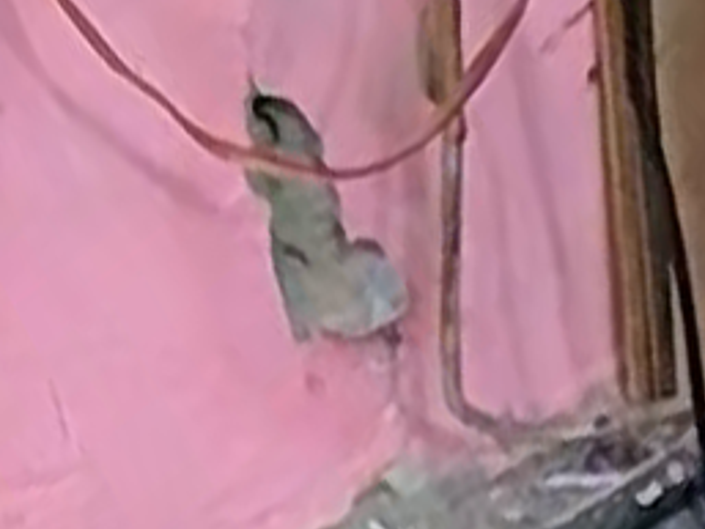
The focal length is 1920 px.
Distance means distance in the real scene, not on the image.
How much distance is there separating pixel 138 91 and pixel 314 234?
13.2cm

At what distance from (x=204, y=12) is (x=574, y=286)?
0.28m

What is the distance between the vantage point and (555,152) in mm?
919

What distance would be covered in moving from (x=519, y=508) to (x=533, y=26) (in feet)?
0.81

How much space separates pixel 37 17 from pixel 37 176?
0.07m

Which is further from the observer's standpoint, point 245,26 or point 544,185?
point 544,185

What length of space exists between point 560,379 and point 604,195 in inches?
3.84

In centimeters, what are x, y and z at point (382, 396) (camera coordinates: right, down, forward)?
(1.4, 6.2, 91.2)

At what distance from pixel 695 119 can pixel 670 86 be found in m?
0.03

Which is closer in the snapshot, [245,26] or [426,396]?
[245,26]

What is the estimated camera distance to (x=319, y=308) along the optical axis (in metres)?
0.87

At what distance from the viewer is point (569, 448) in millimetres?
984

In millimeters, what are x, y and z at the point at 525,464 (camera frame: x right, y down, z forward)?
(86, 100, 969)

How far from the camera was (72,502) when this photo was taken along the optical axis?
2.743 ft

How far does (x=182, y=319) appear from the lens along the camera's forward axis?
832mm

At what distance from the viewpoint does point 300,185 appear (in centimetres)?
83.8

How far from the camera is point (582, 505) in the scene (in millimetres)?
922

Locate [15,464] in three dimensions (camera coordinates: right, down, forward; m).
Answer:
(-0.143, 0.085, 0.813)

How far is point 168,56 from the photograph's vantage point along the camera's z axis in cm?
76.1

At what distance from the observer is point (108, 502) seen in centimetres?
84.5
